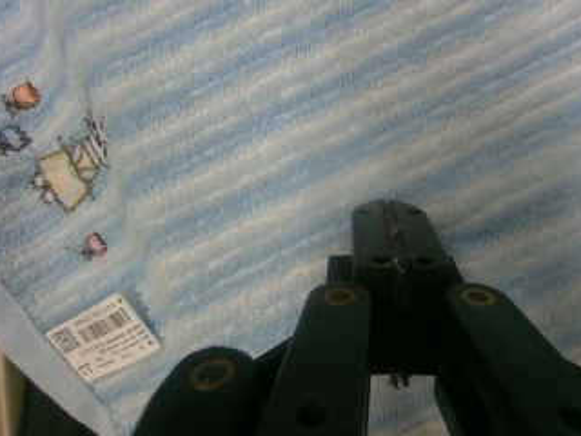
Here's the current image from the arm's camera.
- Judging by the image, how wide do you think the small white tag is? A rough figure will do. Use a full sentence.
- From the image, the width of the small white tag is estimated at 3 cm.
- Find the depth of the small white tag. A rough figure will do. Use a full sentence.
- The camera's distance to the small white tag comes out to 15 cm.
